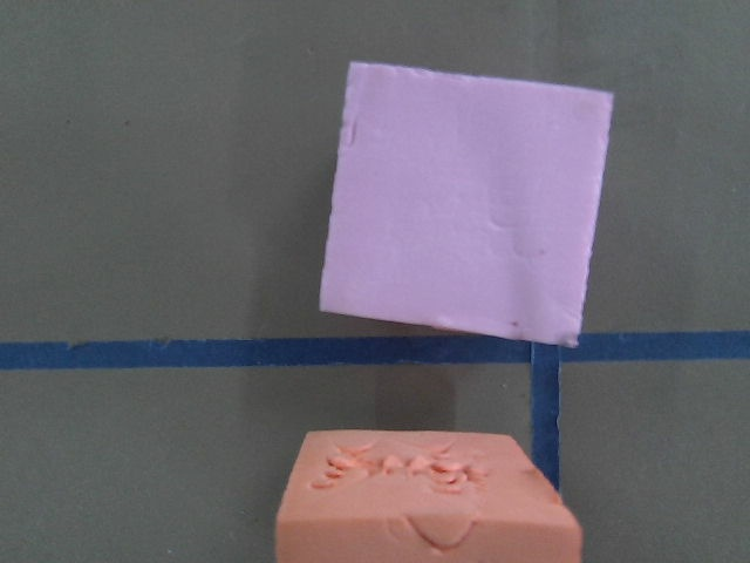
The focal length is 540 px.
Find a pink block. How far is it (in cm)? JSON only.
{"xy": [466, 188], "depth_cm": 12.7}
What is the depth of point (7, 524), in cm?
19.3
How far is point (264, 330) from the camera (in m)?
0.19
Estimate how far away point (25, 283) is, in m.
0.19
